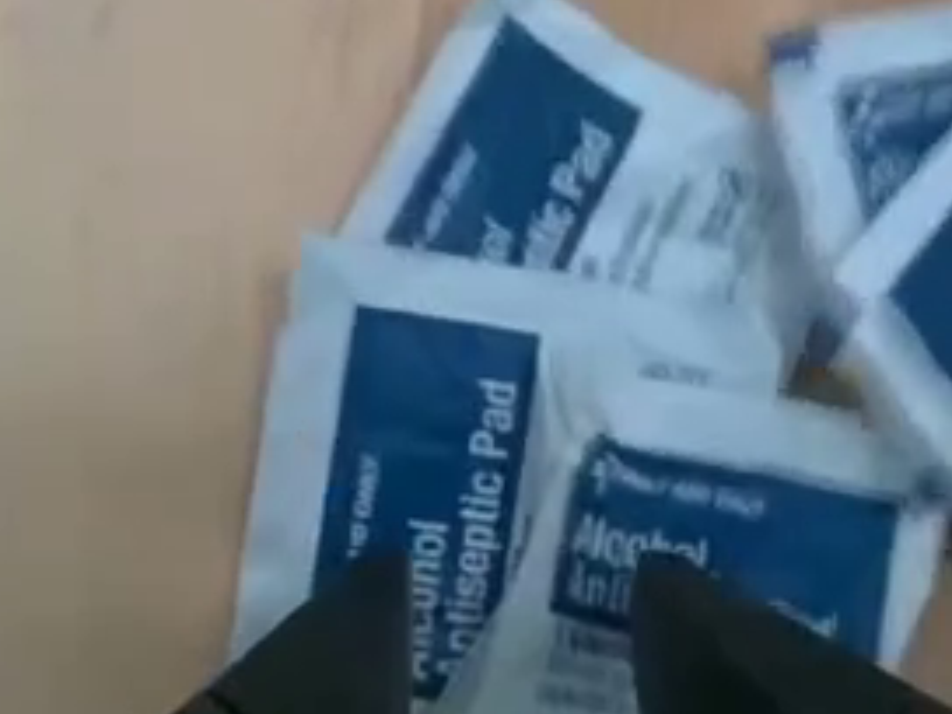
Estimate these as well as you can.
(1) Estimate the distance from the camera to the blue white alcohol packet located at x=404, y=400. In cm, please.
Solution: ~11.2 cm
